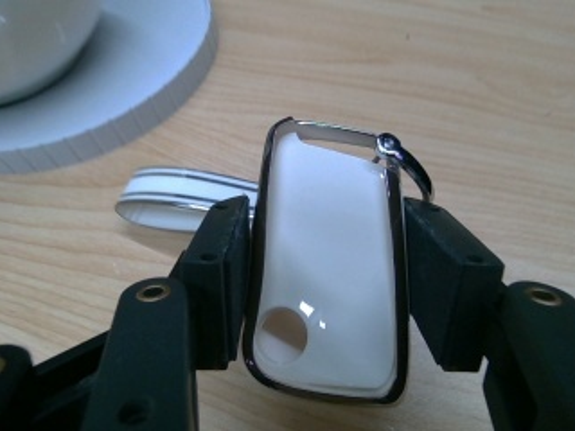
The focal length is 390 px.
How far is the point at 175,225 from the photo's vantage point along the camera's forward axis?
15.7 cm

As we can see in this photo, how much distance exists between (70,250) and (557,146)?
0.682ft

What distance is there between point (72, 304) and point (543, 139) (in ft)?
0.67

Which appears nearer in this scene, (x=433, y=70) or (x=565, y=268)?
(x=565, y=268)

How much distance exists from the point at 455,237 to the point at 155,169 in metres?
0.11

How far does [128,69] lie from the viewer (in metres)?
0.19

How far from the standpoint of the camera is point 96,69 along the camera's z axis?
7.51 inches

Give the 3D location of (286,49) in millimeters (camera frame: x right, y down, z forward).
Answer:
(0, -91, 212)

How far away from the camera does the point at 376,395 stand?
0.260 feet

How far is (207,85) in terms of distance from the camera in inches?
7.92

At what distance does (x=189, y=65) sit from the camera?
7.47 inches

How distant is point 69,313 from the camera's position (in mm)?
142

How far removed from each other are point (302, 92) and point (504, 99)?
9.6 cm

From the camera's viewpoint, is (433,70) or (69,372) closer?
(69,372)

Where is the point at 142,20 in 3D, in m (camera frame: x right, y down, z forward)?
(-0.078, -0.105, 0.210)

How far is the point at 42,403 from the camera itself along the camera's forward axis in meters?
0.06

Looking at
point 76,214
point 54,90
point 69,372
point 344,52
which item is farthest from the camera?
point 344,52

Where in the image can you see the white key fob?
(327, 270)
